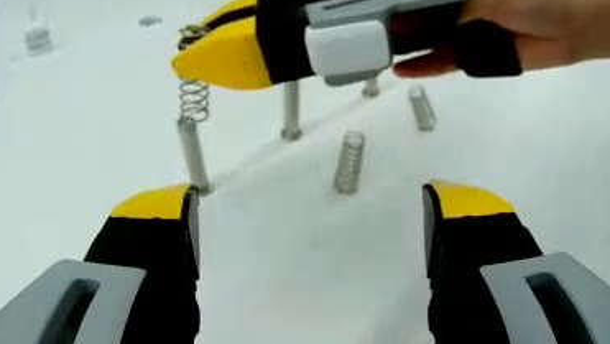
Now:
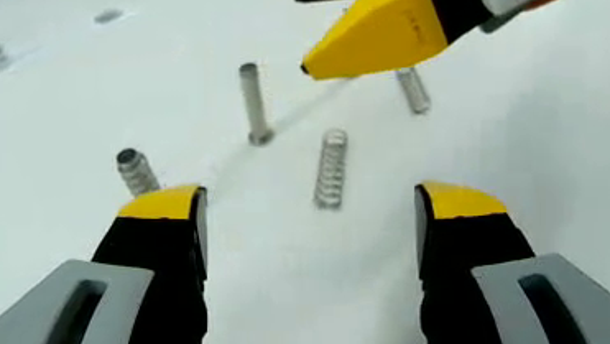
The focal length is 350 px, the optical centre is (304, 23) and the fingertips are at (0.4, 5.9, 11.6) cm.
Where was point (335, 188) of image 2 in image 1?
[353, 178]
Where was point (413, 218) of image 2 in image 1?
[421, 215]
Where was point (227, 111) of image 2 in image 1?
[265, 109]
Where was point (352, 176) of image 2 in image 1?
[367, 172]
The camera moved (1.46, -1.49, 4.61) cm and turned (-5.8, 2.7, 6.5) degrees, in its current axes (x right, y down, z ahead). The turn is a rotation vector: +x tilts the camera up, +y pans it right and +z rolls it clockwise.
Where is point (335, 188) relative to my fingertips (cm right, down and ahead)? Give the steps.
Same point in image 1: (353, 178)
Lens distortion: noticeable, but triangulation still works here
Without the rotation = (353, 178) rotated by (5.8, -2.7, -6.5) degrees = (349, 131)
Shift in y = 131 - 188 = -57 px
Pixels from centre = 131 - 23 = 108 px
Depth = (focal length * move down - pixels from centre * move ahead) / shift = (350 * (-1.49) - 108 * 4.61) / (-57) = (-521.5 - 497.88) / (-57) = -1019.38 / (-57) = 17.9 cm
Right of the camera: about 1.7 cm
Down from the camera: about 9.2 cm
Offset = (right, down, depth) - fingertips = (1.7, 9.2, 17.9) - (0.4, 5.9, 11.6) = (1.3, 3.3, 6.3) cm
Between the fingers? no
